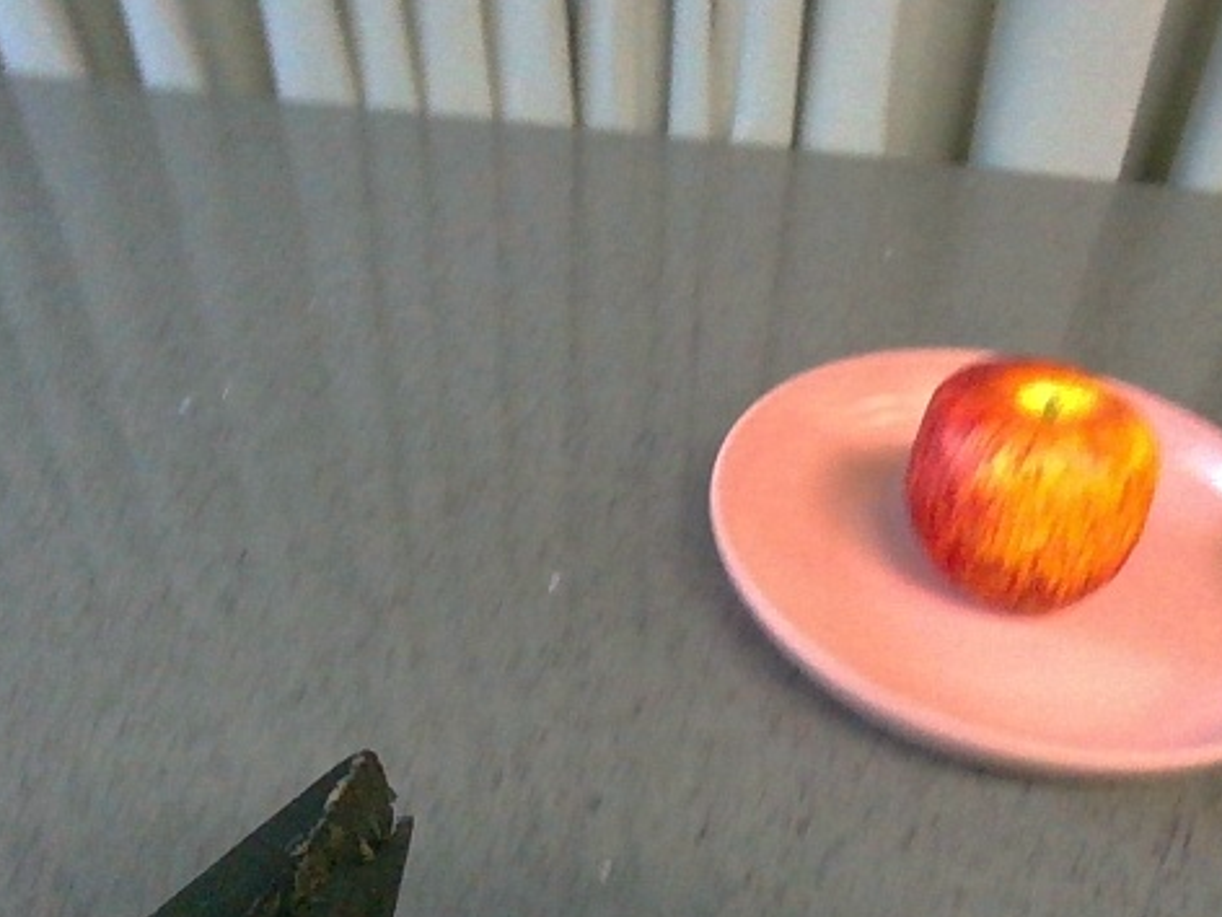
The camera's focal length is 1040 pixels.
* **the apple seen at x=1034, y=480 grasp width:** 0.07 m
